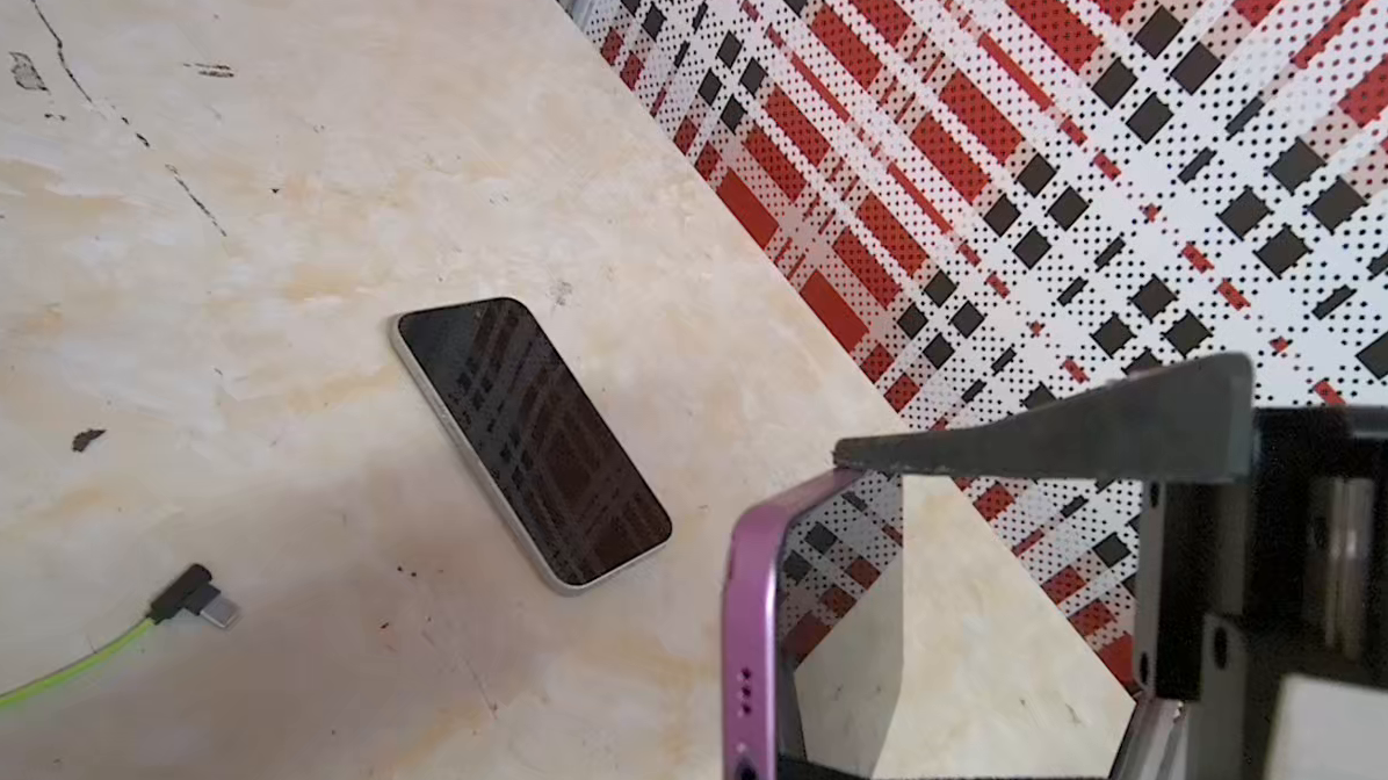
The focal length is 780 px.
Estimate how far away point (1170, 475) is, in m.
0.14
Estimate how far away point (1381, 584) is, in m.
0.14
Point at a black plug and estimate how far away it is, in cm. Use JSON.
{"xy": [192, 591], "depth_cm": 25.5}
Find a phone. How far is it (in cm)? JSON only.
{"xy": [578, 504], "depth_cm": 35.8}
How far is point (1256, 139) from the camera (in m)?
0.46
